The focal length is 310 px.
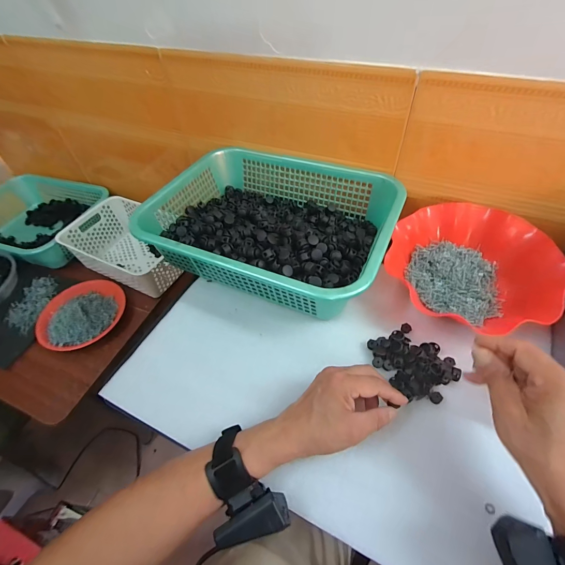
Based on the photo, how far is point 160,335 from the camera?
47.0 cm

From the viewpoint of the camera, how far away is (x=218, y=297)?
50.7 cm

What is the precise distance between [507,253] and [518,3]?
344 millimetres

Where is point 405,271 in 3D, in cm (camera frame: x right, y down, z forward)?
(19.3, -1.7, 48.7)

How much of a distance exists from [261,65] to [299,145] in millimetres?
144

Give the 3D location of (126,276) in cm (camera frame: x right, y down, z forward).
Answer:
(-42.0, -1.6, 84.0)

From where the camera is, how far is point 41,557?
10.57 inches

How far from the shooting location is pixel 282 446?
0.320m

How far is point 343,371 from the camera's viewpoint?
1.125 feet

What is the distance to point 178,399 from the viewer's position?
428 millimetres

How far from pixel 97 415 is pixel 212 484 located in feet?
3.171

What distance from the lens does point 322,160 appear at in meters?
0.601

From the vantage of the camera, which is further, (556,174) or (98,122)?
(98,122)

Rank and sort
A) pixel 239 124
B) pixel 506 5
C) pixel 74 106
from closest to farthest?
pixel 506 5 → pixel 239 124 → pixel 74 106

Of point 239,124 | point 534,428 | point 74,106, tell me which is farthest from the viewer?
point 74,106

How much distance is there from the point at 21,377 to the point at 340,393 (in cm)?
75.7

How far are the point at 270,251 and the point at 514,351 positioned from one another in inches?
11.43

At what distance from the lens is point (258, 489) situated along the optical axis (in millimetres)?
313

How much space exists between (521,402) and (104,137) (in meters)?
1.182

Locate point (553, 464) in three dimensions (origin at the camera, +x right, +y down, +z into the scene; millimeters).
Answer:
(211, 142, 243)

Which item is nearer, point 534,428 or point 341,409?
point 534,428

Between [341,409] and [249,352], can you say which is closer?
[341,409]

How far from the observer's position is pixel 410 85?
44.2 centimetres
